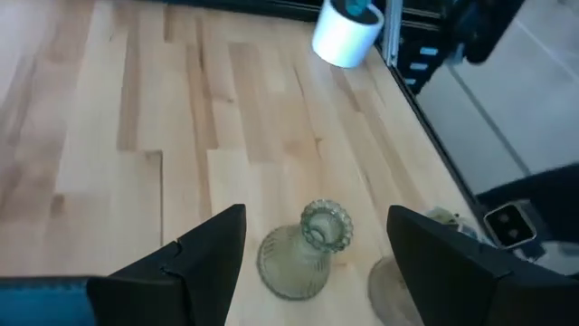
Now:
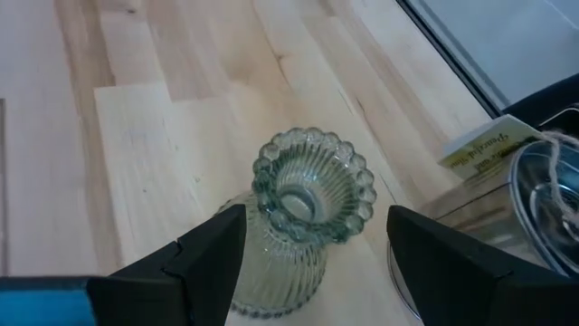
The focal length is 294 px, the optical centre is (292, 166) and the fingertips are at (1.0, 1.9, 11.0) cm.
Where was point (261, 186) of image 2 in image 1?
[304, 224]
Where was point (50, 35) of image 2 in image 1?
[185, 113]
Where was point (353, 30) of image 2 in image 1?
[372, 123]
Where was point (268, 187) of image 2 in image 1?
[306, 226]
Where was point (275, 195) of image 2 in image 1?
[309, 228]
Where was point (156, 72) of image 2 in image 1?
[241, 143]
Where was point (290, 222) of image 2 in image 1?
[314, 240]
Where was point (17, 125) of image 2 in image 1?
[167, 168]
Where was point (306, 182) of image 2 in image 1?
[322, 225]
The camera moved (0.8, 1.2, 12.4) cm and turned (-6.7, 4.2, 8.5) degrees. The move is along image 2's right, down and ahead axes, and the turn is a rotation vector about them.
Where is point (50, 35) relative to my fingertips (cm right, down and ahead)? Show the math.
In image 1: (185, 113)
Lens distortion: small
With the camera's turn undone = (185, 113) rotated by (6.7, -4.2, -8.5) degrees = (147, 94)
Disparity in x = 147 − 50 = 97 px
Pixels from centre = 147 − 292 = -145 px
Depth = (focal length × move right − pixels from centre × move ahead) / disparity = (294 × 0.8 − (-145) × 12.4) / 97 = (235.2 − (-1798)) / 97 = 2033.2 / 97 = 21.0 cm
Right of the camera ≈ -17.5 cm
Down from the camera ≈ -9.4 cm
From the fingertips = (right, down, depth) − fingertips = (-17.5, -9.4, 21.0) − (1.0, 1.9, 11.0) = (-18.5, -11.3, 10.0) cm
Between the fingers? no
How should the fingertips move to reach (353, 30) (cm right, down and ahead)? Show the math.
In image 1: (372, 123)
Lens distortion: small
With the camera's turn undone = (372, 123) rotated by (6.7, -4.2, -8.5) degrees = (341, 78)
Disparity in y = 78 − 30 = 48 px
Pixels from centre = 78 − 166 = -88 px
Depth = (focal length × move down − pixels from centre × move ahead) / disparity = (294 × 1.2 − (-88) × 12.4) / 48 = (352.8 − (-1091.2)) / 48 = 1444 / 48 = 30.1 cm
Right of the camera = (x − centre x) × depth / focal length = (353 − 292) × 30.1 / 294 = 6.2 cm
Down from the camera = (y − centre y) × depth / focal length = (30 − 166) × 30.1 / 294 = -13.9 cm
From the fingertips = (right, down, depth) − fingertips = (6.2, -13.9, 30.1) − (1.0, 1.9, 11.0) = (5.2, -15.8, 19.1) cm
Between the fingers? no
